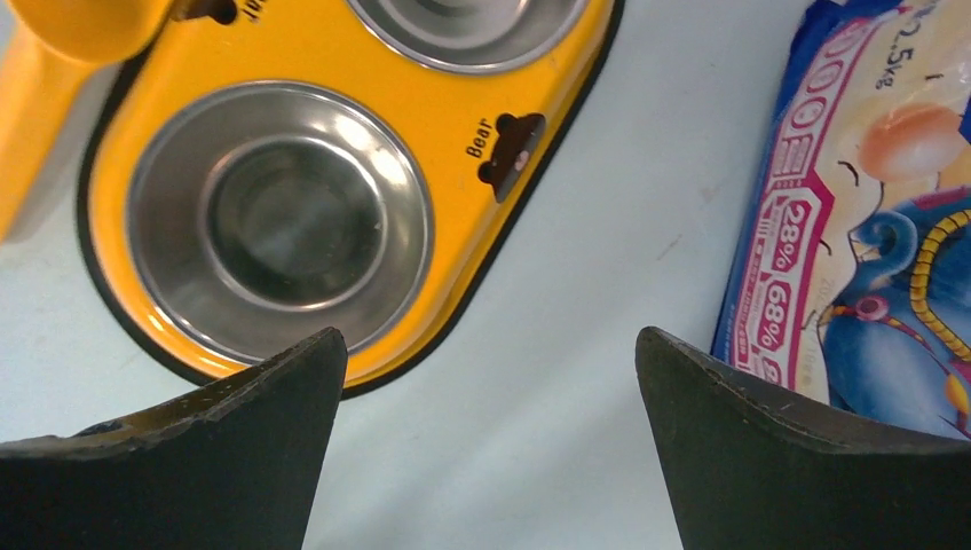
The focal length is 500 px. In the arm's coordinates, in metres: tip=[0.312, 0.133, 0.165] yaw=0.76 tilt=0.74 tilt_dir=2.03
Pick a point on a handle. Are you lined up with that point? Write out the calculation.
Handle: at (41, 79)
Spot straight below the gripper: (433, 272)
Offset right in the image ≈ -0.163 m
Offset up in the image ≈ 0.091 m
Image right, in the arm's axes = (cos(yaw), sin(yaw)) = (cos(0.76), sin(0.76)) = (0.725, 0.689)
Image up, in the arm's axes = (-sin(yaw), cos(yaw)) = (-0.689, 0.725)
Move = offset right × image right + offset up × image up = -0.163 × (0.725, 0.689) + 0.091 × (-0.689, 0.725) = (-0.181, -0.046) m
Target = tip + move = (0.312, 0.133) + (-0.181, -0.046) = (0.131, 0.087) m
Distance to move = √((-0.181)² + (-0.046)²) = 0.187 m
Lined up (within 0.02 m)? 0.187 ≥ 0.02, so no
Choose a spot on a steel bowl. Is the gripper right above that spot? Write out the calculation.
Steel bowl: at (281, 205)
Spot straight below the gripper: (433, 272)
Offset right in the image ≈ -0.078 m
Offset up in the image ≈ 0.036 m
Image right, in the arm's axes = (cos(yaw), sin(yaw)) = (cos(0.76), sin(0.76)) = (0.725, 0.689)
Image up, in the arm's axes = (-sin(yaw), cos(yaw)) = (-0.689, 0.725)
Move = offset right × image right + offset up × image up = -0.078 × (0.725, 0.689) + 0.036 × (-0.689, 0.725) = (-0.081, -0.028) m
Target = tip + move = (0.312, 0.133) + (-0.081, -0.028) = (0.231, 0.105) m
Distance to move = √((-0.081)² + (-0.028)²) = 0.086 m
Lined up (within 0.02 m)? 0.086 ≥ 0.02, so no
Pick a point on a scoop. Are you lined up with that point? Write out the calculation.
Scoop: at (76, 34)
Spot straight below the gripper: (433, 272)
Offset right in the image ≈ -0.149 m
Offset up in the image ≈ 0.110 m
Image right, in the arm's axes = (cos(yaw), sin(yaw)) = (cos(0.76), sin(0.76)) = (0.725, 0.689)
Image up, in the arm's axes = (-sin(yaw), cos(yaw)) = (-0.689, 0.725)
Move = offset right × image right + offset up × image up = -0.149 × (0.725, 0.689) + 0.110 × (-0.689, 0.725) = (-0.184, -0.023) m
Target = tip + move = (0.312, 0.133) + (-0.184, -0.023) = (0.128, 0.110) m
Distance to move = √((-0.184)² + (-0.023)²) = 0.185 m
Lined up (within 0.02 m)? 0.185 ≥ 0.02, so no
